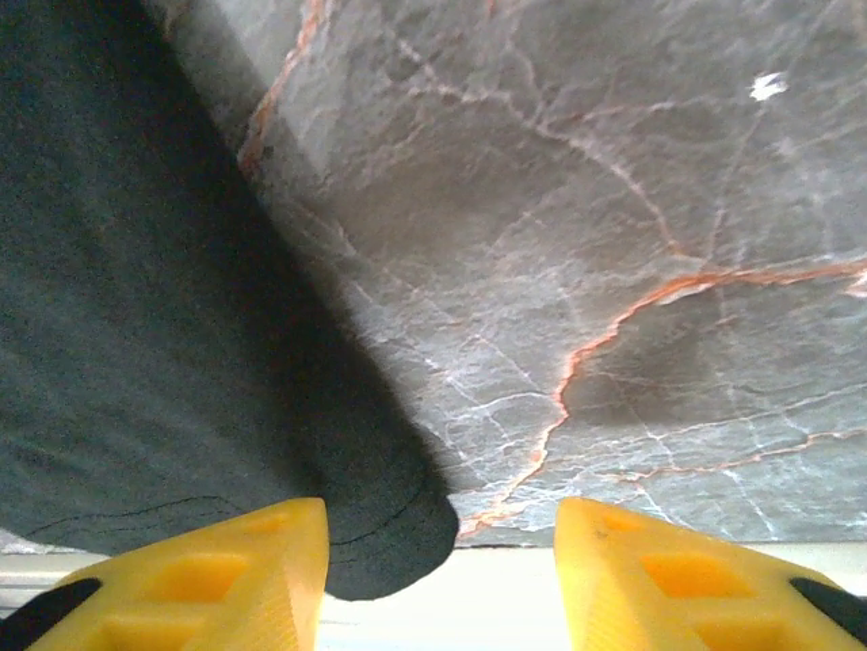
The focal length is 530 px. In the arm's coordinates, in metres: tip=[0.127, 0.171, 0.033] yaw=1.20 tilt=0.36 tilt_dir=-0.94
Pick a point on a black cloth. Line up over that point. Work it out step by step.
Black cloth: at (172, 319)
Spot straight below the gripper: (461, 423)
Error right in the picture ≈ -0.040 m
Error up in the picture ≈ 0.038 m
Picture right, in the arm's axes = (cos(yaw), sin(yaw)) = (cos(1.20), sin(1.20)) = (0.362, 0.932)
Picture up, in the arm's axes = (-sin(yaw), cos(yaw)) = (-0.932, 0.362)
Move = error right × picture right + error up × picture up = -0.040 × (0.362, 0.932) + 0.038 × (-0.932, 0.362) = (-0.050, -0.024) m
Goal = tip + move = (0.127, 0.171) + (-0.050, -0.024) = (0.077, 0.147) m
Distance to move = √((-0.050)² + (-0.024)²) = 0.055 m
Lined up already (within 0.02 m)? 0.055 ≥ 0.02, so no
